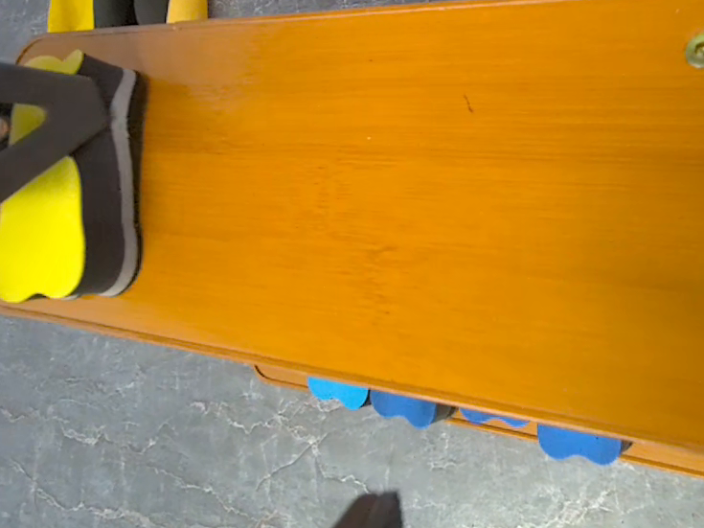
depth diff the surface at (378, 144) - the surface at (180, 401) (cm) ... -26.3
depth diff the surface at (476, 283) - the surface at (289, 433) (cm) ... -22.9
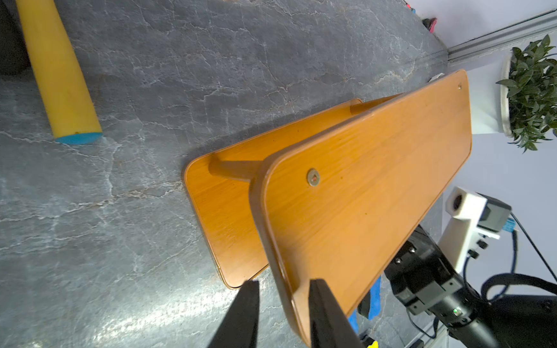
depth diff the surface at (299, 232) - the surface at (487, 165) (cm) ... -46.4
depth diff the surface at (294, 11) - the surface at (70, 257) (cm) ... 11.2
